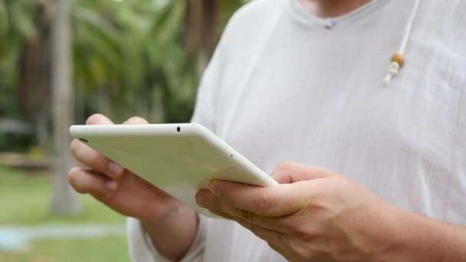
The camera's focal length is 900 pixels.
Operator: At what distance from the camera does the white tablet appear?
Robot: 75.3 cm
